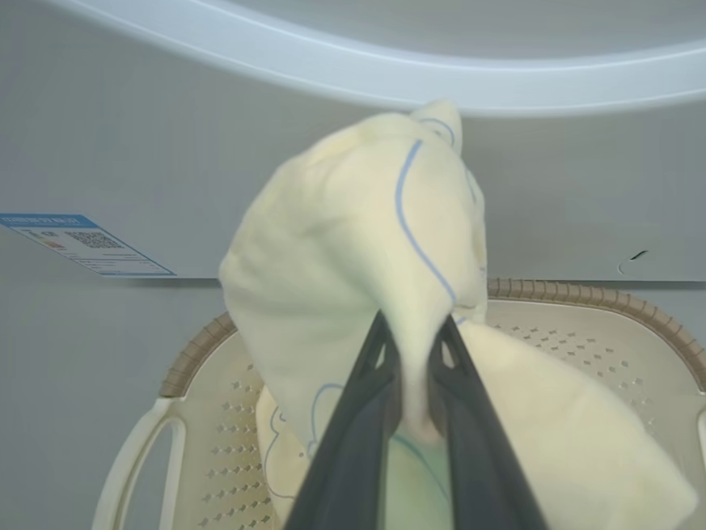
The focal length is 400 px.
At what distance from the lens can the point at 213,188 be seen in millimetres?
229

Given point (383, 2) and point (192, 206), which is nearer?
point (383, 2)

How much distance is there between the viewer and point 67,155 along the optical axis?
21.1cm

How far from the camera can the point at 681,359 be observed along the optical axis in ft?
0.585

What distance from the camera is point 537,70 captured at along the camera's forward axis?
151 millimetres

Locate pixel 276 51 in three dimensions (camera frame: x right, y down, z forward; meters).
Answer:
(-0.028, -0.081, 0.155)

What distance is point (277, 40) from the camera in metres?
0.154

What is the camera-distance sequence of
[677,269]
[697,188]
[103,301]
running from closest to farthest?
[697,188]
[677,269]
[103,301]

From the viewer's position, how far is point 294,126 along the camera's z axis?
17.8cm

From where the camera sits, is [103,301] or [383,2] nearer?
[383,2]

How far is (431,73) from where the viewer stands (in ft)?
0.515

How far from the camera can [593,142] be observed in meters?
0.170

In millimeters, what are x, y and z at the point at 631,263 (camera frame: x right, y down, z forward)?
(225, -1, 291)

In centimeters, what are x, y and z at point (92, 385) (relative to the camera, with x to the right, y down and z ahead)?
(-22.4, 10.5, 36.6)

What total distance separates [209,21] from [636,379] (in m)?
0.271

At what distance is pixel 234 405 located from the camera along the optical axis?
0.747 ft

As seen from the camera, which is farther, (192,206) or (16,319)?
(16,319)

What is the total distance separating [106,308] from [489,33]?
396mm

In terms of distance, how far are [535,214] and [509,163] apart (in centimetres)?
5.8

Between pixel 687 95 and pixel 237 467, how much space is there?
283 mm

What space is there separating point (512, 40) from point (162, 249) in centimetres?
26.6

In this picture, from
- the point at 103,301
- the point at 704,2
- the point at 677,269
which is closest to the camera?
the point at 704,2

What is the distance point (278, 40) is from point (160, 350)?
0.304 m
